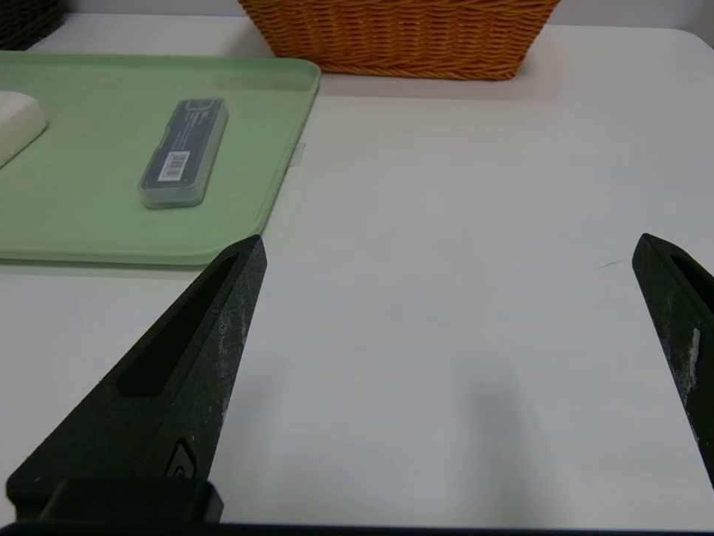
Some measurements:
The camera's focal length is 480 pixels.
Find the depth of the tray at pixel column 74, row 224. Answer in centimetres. 30.8 centimetres
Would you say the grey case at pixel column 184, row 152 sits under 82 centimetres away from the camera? yes
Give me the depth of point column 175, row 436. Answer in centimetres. 7.4 centimetres
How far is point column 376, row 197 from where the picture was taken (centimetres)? 31.5 centimetres
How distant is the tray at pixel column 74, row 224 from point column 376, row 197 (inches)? 7.2 inches
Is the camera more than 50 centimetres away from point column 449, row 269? no
